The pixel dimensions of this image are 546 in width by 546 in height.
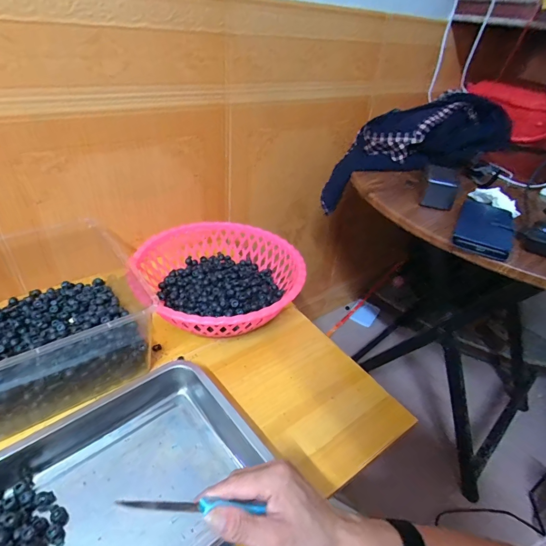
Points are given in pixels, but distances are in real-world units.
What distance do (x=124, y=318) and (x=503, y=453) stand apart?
108.4 cm

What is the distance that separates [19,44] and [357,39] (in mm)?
655

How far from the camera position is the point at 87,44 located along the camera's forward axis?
1.813 ft

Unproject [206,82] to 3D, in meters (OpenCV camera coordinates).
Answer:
(-0.128, -0.369, 0.691)

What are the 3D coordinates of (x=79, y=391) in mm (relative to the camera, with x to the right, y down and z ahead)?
(-262, 160, 483)

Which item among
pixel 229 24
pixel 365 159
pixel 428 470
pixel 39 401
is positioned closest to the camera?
pixel 39 401

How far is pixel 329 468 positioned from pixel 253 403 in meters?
0.14

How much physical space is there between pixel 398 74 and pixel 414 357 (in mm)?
912

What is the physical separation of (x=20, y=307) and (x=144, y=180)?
0.32 m

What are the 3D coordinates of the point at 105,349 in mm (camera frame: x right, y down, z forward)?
(-235, 107, 501)

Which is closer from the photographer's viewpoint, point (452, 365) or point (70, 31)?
point (70, 31)

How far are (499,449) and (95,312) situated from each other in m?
1.11

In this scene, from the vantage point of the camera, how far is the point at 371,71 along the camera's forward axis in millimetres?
916

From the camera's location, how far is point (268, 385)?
0.57 meters

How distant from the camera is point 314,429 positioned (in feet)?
1.68

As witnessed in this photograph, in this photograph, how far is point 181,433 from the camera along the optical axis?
1.599ft

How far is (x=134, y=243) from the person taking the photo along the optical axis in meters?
0.77

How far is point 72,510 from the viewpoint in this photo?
407 mm

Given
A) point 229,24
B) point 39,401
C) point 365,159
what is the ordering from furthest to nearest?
point 365,159, point 229,24, point 39,401

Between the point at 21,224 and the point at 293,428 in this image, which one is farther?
the point at 21,224

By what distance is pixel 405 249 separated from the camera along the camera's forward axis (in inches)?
55.64

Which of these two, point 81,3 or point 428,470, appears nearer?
point 81,3

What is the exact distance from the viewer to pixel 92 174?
0.66 meters
